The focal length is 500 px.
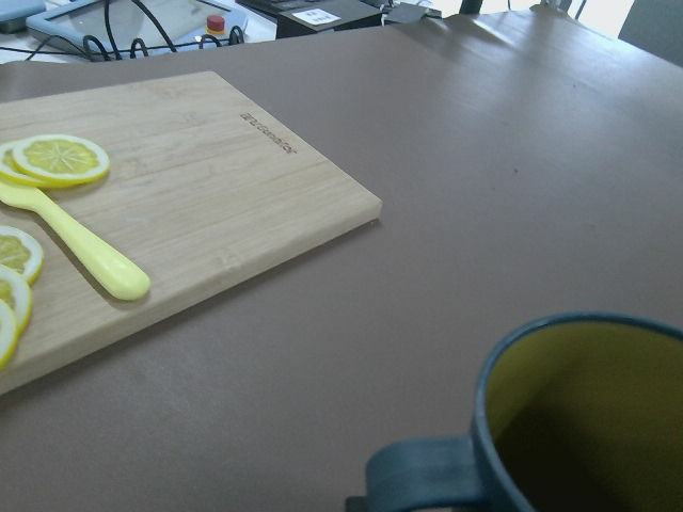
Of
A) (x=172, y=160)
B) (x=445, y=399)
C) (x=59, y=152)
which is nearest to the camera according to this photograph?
(x=445, y=399)

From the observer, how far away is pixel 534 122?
627 millimetres

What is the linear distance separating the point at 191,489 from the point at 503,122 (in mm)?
538

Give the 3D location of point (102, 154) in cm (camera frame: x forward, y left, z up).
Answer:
(34.9, 16.8, 7.4)

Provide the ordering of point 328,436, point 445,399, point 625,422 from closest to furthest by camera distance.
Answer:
1. point 625,422
2. point 328,436
3. point 445,399

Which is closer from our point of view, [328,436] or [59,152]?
[328,436]

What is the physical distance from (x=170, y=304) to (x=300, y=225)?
109mm

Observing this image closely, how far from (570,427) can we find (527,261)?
0.815 feet

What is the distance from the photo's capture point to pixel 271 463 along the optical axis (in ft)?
0.79

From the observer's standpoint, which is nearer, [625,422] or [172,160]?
[625,422]

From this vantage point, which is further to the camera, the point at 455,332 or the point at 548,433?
the point at 455,332

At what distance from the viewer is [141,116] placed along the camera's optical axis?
40.8 centimetres

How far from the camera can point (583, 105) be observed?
0.72 meters

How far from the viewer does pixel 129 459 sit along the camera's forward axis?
0.23m

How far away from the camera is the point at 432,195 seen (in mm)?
448

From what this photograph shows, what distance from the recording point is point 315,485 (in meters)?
0.24

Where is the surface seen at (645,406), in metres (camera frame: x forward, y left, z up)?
(0.159, -0.098, -0.048)

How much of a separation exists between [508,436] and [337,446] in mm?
103

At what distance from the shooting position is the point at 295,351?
11.44 inches

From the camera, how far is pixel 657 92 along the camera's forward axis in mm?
850

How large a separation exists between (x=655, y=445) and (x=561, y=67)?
0.81m

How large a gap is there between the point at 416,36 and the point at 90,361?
2.278 ft

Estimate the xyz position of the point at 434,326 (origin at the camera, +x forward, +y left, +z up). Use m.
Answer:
(0.330, -0.062, -0.045)
